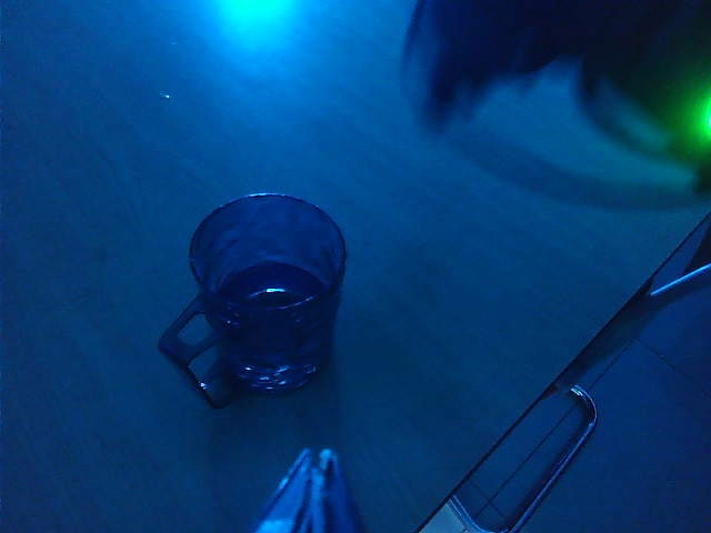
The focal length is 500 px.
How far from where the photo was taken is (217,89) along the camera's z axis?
49.3 cm

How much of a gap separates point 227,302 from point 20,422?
15.4cm

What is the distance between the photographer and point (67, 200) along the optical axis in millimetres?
388

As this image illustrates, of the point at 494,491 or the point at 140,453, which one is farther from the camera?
the point at 494,491

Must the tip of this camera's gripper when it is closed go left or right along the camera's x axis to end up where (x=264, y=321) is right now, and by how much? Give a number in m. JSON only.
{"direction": "left", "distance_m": 0.039}

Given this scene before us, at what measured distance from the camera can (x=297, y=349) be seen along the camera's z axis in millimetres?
272

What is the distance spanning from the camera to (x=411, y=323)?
34.8cm

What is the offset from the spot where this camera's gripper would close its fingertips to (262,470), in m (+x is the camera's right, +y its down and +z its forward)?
(-0.047, 0.075, 0.186)

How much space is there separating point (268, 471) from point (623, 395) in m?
1.19

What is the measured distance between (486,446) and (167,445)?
183 millimetres

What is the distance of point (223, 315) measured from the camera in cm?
24.5

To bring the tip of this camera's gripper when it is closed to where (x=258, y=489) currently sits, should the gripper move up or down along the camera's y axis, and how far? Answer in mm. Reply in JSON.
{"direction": "down", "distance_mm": 82}

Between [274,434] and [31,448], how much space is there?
13.1 centimetres

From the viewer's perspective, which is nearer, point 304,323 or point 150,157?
point 304,323

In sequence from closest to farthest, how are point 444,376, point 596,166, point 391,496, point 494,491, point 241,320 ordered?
point 241,320 → point 391,496 → point 444,376 → point 596,166 → point 494,491

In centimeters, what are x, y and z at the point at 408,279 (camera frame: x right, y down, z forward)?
(3.2, 0.8, 37.2)

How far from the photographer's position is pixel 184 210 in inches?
15.52

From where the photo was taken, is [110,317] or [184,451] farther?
[110,317]

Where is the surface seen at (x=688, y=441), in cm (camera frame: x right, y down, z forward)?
(75.4, 40.5, 117.9)

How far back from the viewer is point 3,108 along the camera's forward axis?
0.45m

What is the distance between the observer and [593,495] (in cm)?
108.3

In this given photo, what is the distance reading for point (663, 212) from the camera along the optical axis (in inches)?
17.43

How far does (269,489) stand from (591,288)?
0.27 meters

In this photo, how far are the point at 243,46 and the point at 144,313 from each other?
13.41 inches

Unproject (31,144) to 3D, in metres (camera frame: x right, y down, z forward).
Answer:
(-0.277, -0.102, 0.421)

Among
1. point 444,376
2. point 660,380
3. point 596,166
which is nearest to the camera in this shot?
point 444,376

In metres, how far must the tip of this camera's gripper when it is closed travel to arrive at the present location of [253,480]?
0.20
